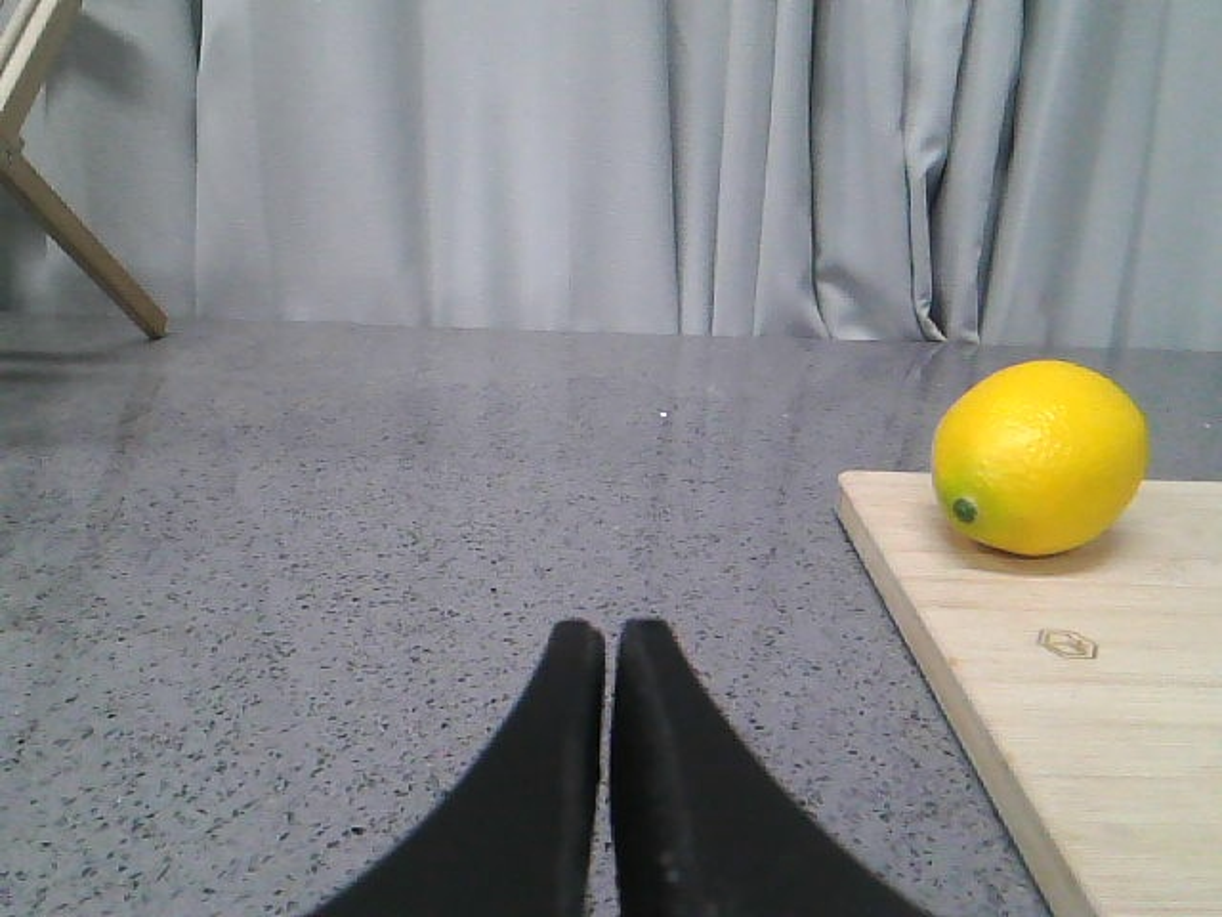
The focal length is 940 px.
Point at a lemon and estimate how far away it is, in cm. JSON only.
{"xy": [1041, 453], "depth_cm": 31.6}
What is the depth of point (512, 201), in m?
0.714
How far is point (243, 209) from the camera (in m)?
0.709
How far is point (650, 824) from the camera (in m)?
0.081
